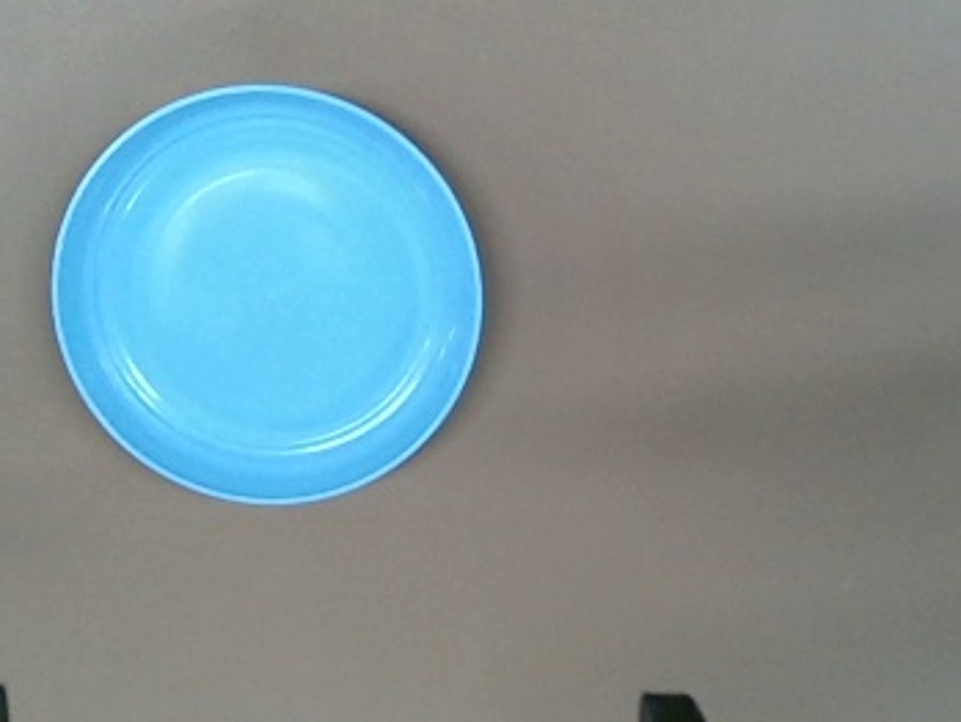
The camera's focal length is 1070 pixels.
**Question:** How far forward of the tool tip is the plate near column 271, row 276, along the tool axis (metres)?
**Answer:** 0.349

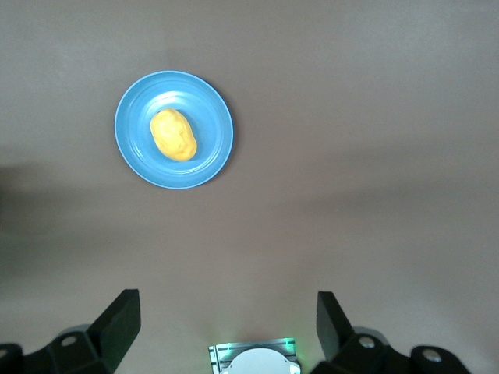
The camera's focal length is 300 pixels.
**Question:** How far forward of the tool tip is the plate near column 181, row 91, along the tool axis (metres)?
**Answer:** 0.363

